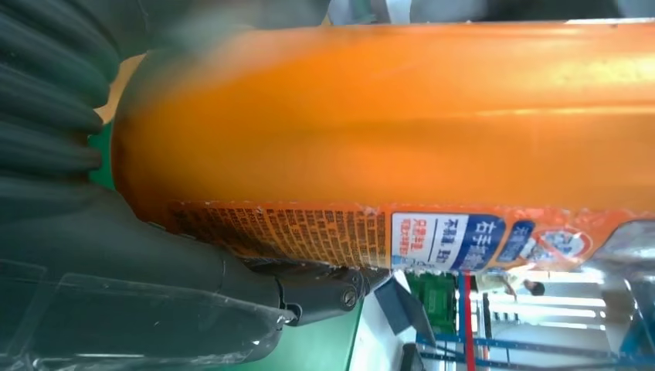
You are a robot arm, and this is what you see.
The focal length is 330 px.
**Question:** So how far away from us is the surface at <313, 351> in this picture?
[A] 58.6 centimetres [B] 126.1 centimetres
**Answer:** [A]

